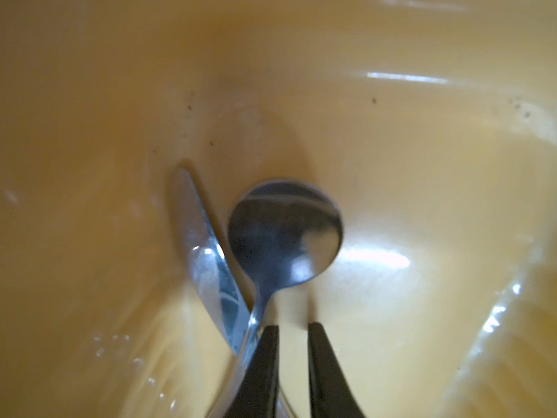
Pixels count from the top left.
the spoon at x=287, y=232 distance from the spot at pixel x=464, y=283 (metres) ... 0.075
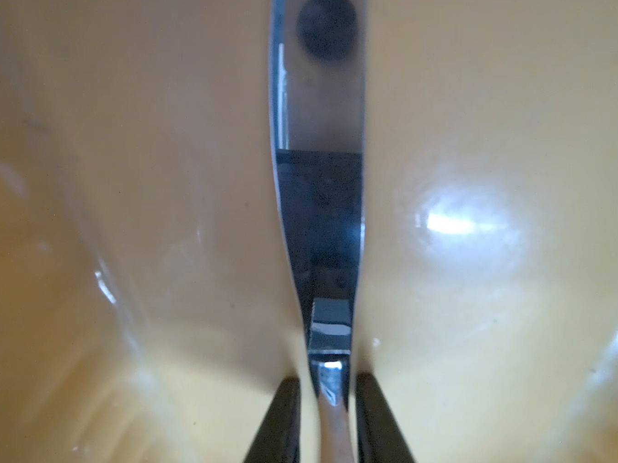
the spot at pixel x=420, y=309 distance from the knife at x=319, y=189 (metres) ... 0.039
